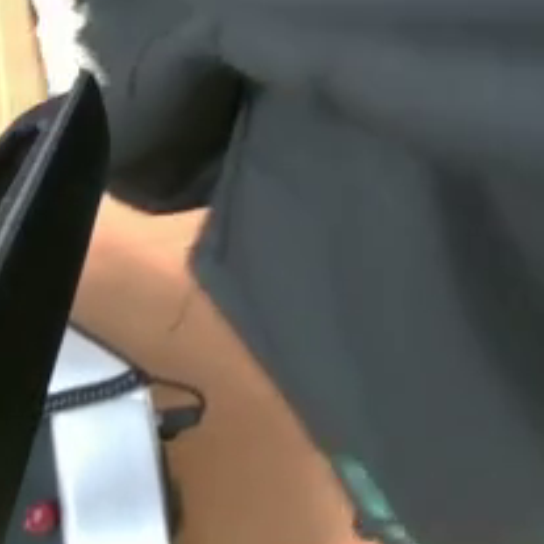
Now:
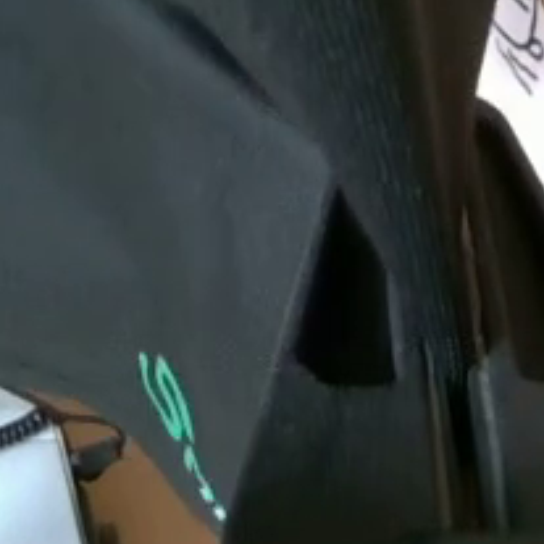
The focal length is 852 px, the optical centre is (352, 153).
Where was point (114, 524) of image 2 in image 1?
[179, 479]
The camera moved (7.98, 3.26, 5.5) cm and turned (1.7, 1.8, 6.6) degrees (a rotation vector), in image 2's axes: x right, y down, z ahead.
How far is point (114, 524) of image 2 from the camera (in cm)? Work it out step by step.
Same point in image 1: (179, 479)
Lens distortion: small
Without the rotation = (179, 479) rotated by (-1.7, -1.8, -6.6) degrees = (190, 530)
Parallax in x = 190 − 114 = 76 px
Pixels from centre = 190 − 352 = -162 px
Depth = (focal length × move right − pixels from centre × move ahead) / parallax = (852 × 7.98 − (-162) × 5.5) / 76 = (6798.96 − (-891)) / 76 = 7689.96 / 76 = 101.2 cm
